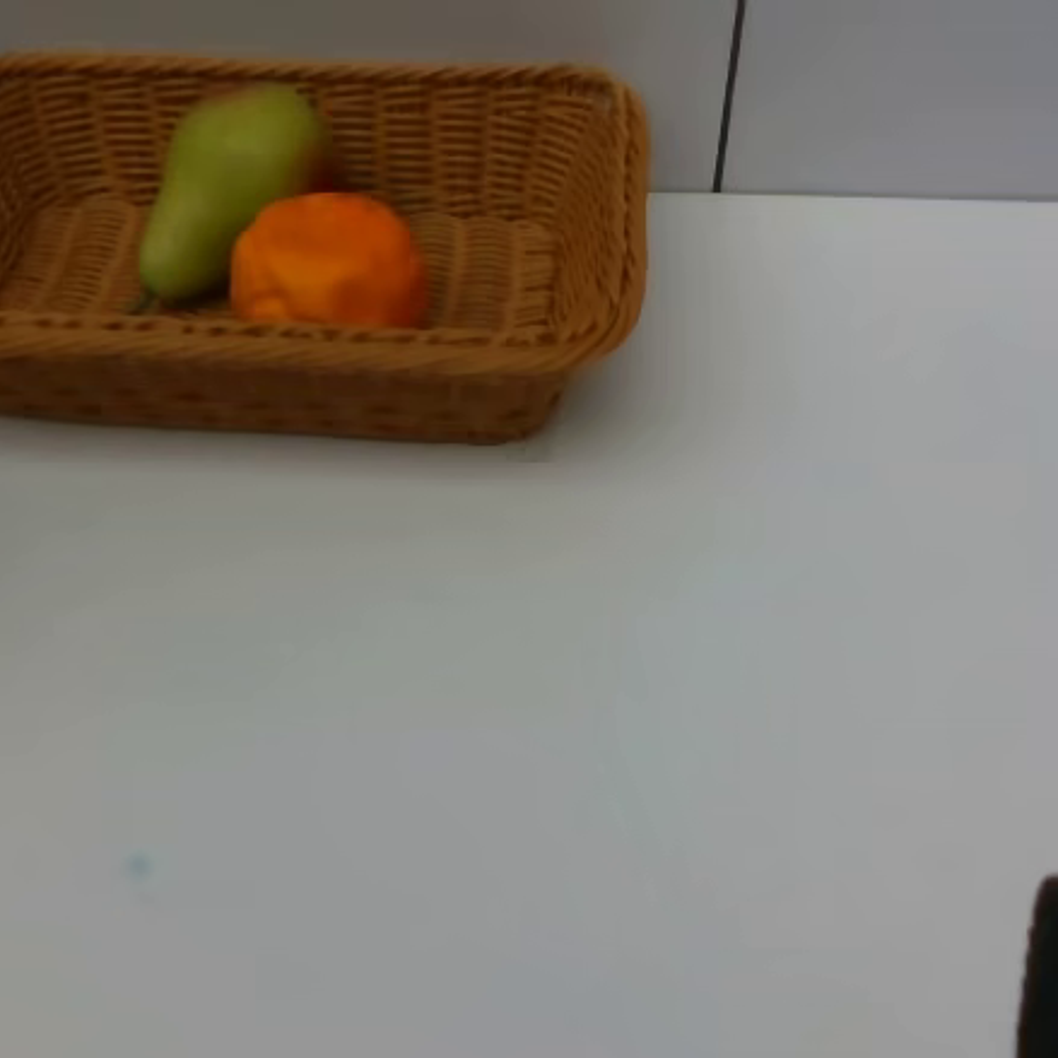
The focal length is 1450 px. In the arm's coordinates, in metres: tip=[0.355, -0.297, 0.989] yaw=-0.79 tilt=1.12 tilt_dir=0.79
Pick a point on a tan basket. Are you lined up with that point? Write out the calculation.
Tan basket: pixel (565, 362)
Going straight down, the gripper lands: below the picture
Gap right in the picture ≈ 0.048 m
Gap up in the picture ≈ 0.330 m
Picture right, in the arm's axes = (cos(yaw), sin(yaw)) = (cos(-0.79), sin(-0.79)) = (0.704, -0.710)
Picture up, in the arm's axes = (-sin(yaw), cos(yaw)) = (0.710, 0.704)
Move = gap right × picture right + gap up × picture up = 0.048 × (0.704, -0.710) + 0.330 × (0.710, 0.704) = (0.268, 0.198) m
Goal = tip + move = (0.355, -0.297) + (0.268, 0.198) = (0.623, -0.099) m
Distance to move = √(0.268² + 0.198²) = 0.333 m
Lined up (within 0.02 m)? 0.333 ≥ 0.02, so no
